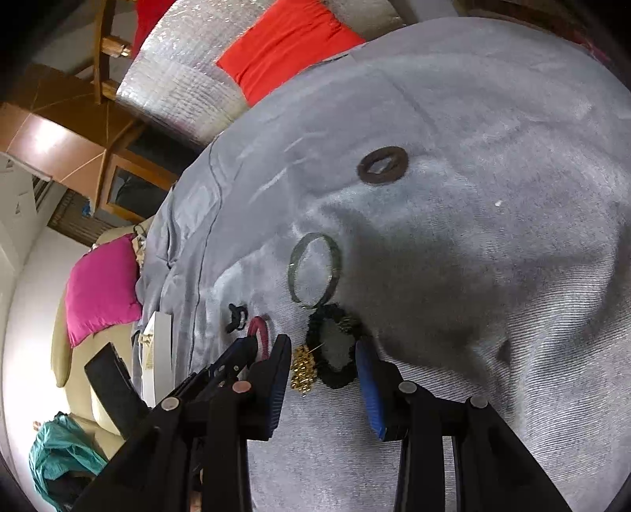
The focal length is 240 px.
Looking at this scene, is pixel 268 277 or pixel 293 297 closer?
pixel 293 297

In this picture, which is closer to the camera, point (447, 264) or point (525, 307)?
point (525, 307)

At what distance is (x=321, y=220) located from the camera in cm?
20.9

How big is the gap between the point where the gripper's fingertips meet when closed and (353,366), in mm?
33

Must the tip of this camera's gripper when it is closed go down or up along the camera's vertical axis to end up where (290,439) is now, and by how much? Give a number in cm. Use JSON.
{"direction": "down", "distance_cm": 9.4}

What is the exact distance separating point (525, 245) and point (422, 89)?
0.671 feet

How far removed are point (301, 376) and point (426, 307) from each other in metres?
0.10

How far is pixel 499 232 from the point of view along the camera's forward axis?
0.384 feet

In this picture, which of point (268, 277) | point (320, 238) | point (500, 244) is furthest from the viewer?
point (268, 277)

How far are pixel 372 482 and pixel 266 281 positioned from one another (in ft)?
0.67

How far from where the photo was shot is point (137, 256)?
2.333ft

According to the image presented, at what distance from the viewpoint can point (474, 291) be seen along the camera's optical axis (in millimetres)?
114

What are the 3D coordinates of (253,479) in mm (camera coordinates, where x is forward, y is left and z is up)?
(171, 65, -200)

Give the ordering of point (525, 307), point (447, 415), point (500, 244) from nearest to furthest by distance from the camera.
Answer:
point (447, 415) → point (525, 307) → point (500, 244)

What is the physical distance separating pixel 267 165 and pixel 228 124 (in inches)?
28.27

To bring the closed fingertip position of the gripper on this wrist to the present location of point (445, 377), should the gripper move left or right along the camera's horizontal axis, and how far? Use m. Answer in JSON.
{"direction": "right", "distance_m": 0.064}

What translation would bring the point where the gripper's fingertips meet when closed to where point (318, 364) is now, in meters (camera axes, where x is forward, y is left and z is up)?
(0.036, 0.002, -0.026)

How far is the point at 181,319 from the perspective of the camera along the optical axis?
0.37 metres

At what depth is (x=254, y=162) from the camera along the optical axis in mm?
427

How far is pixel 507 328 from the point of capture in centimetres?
8.9

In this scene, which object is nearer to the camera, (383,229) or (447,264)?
(447,264)

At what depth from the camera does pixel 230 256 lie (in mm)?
334

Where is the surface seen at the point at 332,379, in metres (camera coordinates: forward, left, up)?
(0.153, -0.009, -0.069)

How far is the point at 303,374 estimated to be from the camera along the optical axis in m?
0.17

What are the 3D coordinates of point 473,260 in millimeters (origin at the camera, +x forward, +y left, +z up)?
(123, -91, 10)

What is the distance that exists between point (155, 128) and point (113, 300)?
74.3 centimetres

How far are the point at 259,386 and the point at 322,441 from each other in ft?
0.33
